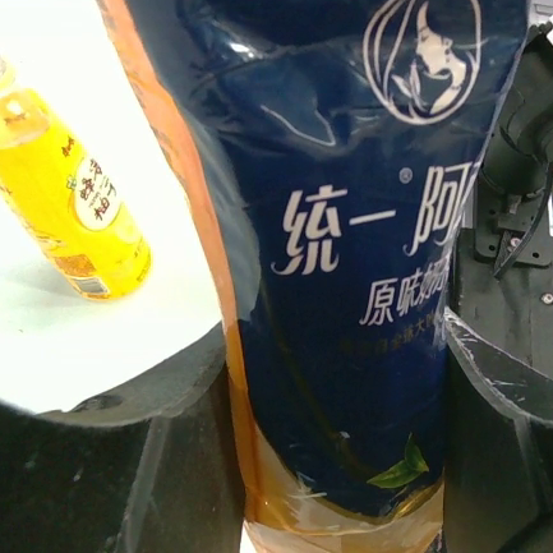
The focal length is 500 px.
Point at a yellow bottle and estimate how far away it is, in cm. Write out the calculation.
Position in the image: (61, 196)
Opposite edges: (1, 195), (76, 140)
Size in the image = sqrt((76 - 1)^2 + (195 - 140)^2) = 93 px
Actual size ≈ 5.5 cm
Distance from the camera = focal length * actual size / size in the image = 500 * 5.5 / 93 = 29.6 cm
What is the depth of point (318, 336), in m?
0.079
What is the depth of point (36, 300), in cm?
40.4
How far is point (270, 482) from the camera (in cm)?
10.2
